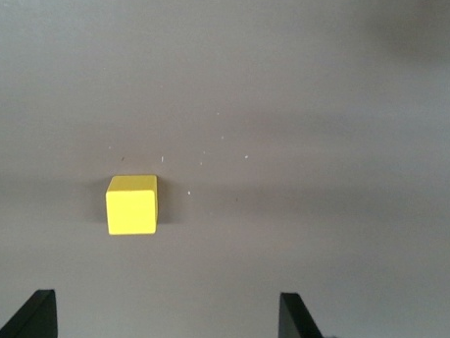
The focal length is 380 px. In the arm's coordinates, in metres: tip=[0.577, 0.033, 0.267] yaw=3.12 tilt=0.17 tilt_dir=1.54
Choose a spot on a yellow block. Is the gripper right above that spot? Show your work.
Yellow block: at (131, 194)
Where the gripper would land: (184, 148)
Offset right in the image ≈ -0.052 m
Offset up in the image ≈ -0.034 m
Image right, in the arm's axes = (cos(yaw), sin(yaw)) = (cos(3.12), sin(3.12)) = (-1.000, 0.022)
Image up, in the arm's axes = (-sin(yaw), cos(yaw)) = (-0.022, -1.000)
Move = offset right · image right + offset up · image up = -0.052 · (-1.000, 0.022) + (-0.034) · (-0.022, -1.000) = (0.053, 0.033) m
Goal = tip + move = (0.577, 0.033) + (0.053, 0.033) = (0.630, 0.066) m
Length of the move = √(0.053² + 0.033²) = 0.062 m
Lined up (within 0.02 m)? 0.062 ≥ 0.02, so no
